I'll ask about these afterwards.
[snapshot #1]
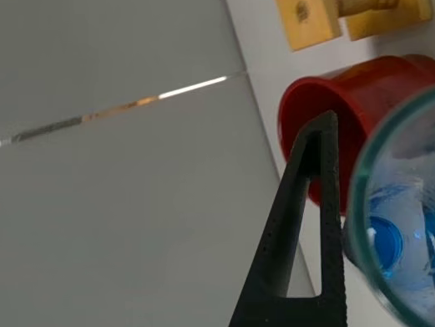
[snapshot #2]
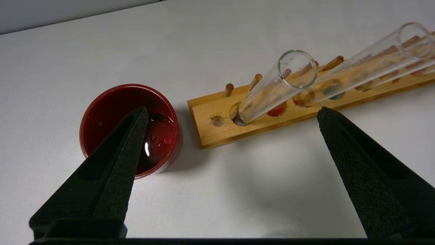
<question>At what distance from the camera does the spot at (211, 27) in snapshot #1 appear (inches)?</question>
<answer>19.0 inches</answer>
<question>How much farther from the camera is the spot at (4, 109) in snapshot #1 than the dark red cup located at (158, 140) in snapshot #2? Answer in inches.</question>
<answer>5.7 inches</answer>
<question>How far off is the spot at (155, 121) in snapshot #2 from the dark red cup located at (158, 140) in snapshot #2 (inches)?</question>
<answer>0.9 inches</answer>
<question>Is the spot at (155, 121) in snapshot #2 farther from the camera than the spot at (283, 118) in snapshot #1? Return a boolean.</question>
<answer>false</answer>
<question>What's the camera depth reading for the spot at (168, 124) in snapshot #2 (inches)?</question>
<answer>10.4 inches</answer>
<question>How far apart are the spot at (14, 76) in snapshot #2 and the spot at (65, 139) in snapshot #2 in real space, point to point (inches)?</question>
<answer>4.4 inches</answer>
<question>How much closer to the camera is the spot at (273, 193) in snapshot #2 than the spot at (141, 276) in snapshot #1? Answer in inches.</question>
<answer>7.5 inches</answer>
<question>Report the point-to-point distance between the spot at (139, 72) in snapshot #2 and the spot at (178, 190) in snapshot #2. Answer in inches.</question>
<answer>6.2 inches</answer>
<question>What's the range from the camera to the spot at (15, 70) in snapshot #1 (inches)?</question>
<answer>16.2 inches</answer>
